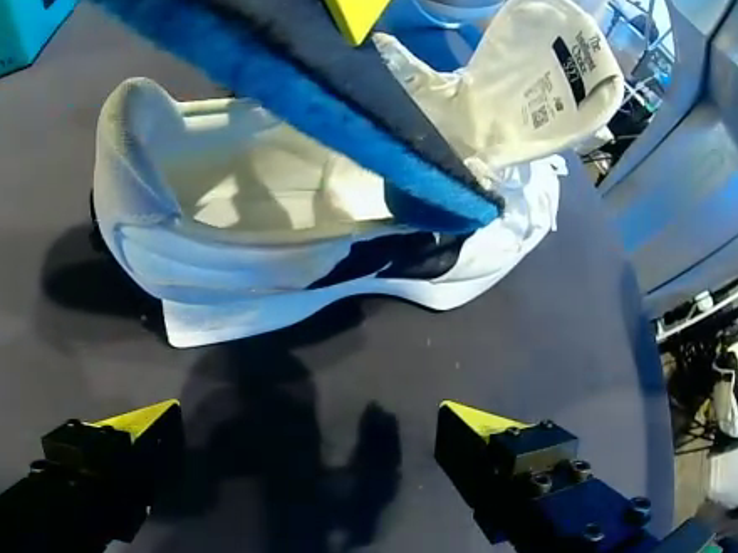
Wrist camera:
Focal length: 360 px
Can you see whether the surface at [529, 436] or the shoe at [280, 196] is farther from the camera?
The shoe at [280, 196].

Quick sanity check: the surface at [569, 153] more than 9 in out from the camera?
Yes.

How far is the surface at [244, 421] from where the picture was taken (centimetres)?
Around 15.9 cm.

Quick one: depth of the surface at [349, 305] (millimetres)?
Around 202 mm.

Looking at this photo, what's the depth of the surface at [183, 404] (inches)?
Around 6.0 in.

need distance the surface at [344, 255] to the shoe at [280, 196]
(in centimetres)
Around 6.6 cm.

